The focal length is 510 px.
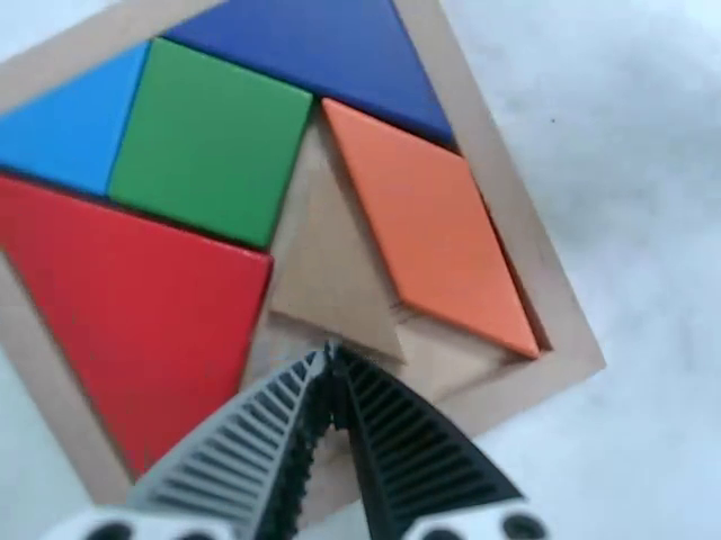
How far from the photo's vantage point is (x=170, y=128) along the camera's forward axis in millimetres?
112

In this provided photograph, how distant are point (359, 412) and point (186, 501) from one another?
0.036 meters

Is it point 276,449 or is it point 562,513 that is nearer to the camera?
point 276,449

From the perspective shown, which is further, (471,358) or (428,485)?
(471,358)

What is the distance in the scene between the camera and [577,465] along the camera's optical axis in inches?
5.06

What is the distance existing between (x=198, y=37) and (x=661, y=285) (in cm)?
12.4

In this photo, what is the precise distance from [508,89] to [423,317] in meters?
0.058

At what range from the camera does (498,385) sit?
0.122 metres

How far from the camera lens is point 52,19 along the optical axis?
116 millimetres

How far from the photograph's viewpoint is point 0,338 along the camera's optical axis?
11.8 cm

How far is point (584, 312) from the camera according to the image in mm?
126

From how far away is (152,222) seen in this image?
0.116m

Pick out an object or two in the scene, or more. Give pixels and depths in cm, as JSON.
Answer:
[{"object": "green square", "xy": [208, 140], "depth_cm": 11.3}, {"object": "tray", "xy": [530, 264], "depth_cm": 12.1}, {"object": "dark blue triangle", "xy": [317, 46], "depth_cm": 11.4}, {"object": "orange parallelogram", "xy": [434, 241], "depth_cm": 11.7}, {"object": "red triangle", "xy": [136, 326], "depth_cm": 11.8}, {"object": "light blue triangle", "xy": [56, 125], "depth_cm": 11.0}]

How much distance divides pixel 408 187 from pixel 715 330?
86mm

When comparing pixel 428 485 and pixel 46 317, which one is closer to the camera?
pixel 428 485

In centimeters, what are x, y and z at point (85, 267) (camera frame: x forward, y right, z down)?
(11.6, -6.3, -0.1)

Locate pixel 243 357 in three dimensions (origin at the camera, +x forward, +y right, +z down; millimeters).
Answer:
(121, -28, 20)

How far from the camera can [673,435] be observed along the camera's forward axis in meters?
0.129
